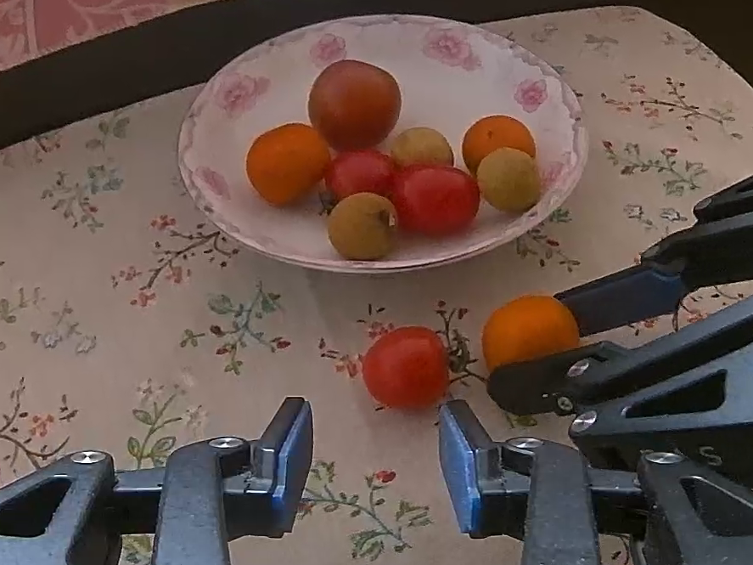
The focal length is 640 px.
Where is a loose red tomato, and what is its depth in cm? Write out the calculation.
Position in the image: (405, 368)
Endpoints: (361, 369), (449, 369)
Apparent size = 449 - 361 = 88 px
True size ≈ 3.0 cm
Depth = focal length * true size / apparent size = 640 * 3.0 / 88 = 21.8 cm
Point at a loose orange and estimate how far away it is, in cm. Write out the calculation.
Position in the image: (528, 330)
Endpoints: (481, 341), (572, 315)
Apparent size = sqrt((572 - 481)^2 + (341 - 315)^2) = 95 px
True size ≈ 3.3 cm
Depth = focal length * true size / apparent size = 640 * 3.3 / 95 = 22.2 cm
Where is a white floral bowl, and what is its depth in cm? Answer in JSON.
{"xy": [539, 94], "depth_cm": 29.6}
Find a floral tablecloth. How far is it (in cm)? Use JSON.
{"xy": [0, 290], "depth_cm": 26.0}
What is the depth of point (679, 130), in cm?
31.3
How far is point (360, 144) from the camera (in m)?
0.288
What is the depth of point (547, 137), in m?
0.279
